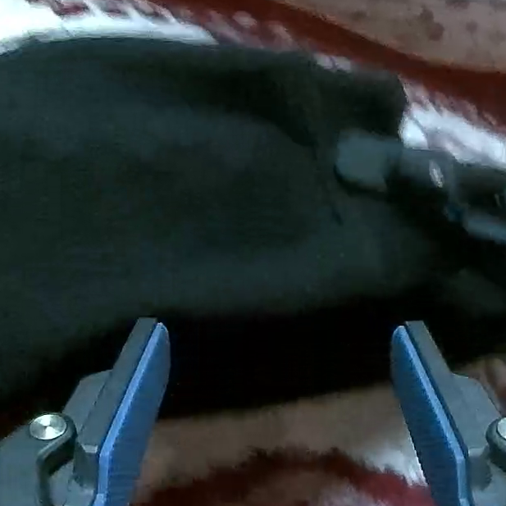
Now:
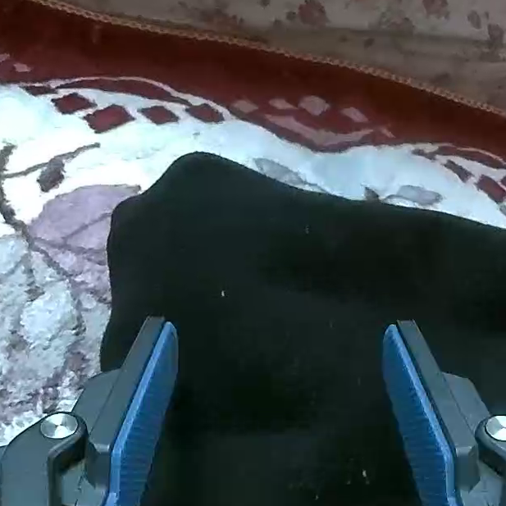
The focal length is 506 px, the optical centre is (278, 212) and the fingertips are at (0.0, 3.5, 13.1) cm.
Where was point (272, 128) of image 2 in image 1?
[211, 32]
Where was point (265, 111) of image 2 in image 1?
[204, 20]
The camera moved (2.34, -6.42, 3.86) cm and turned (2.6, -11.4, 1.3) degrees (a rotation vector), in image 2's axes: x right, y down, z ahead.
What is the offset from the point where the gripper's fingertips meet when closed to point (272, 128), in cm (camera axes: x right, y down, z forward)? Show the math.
Match in image 1: (211, 32)
Lens distortion: too large to triangulate
Depth by eye ≈ 33.5 cm
Right of the camera = (x − centre x) × depth / focal length = (272 − 278) × 33.5 / 506 = -0.4 cm
Down from the camera = (y − centre y) × depth / focal length = (128 − 212) × 33.5 / 506 = -5.6 cm
From the fingertips = (right, down, depth) − fingertips = (-0.4, -5.6, 33.5) − (0.0, 3.5, 13.1) = (-0.4, -9.1, 20.4) cm
Is that point where the fingertips would close? no
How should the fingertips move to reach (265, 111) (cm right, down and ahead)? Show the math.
Match in image 1: (204, 20)
Lens distortion: too large to triangulate
Depth by eye ≈ 34.9 cm
Right of the camera = (x − centre x) × depth / focal length = (265 − 278) × 34.9 / 506 = -0.9 cm
Down from the camera = (y − centre y) × depth / focal length = (111 − 212) × 34.9 / 506 = -7.0 cm
From the fingertips = (right, down, depth) − fingertips = (-0.9, -7.0, 34.9) − (0.0, 3.5, 13.1) = (-0.9, -10.5, 21.8) cm
Is that point where the fingertips would close? no
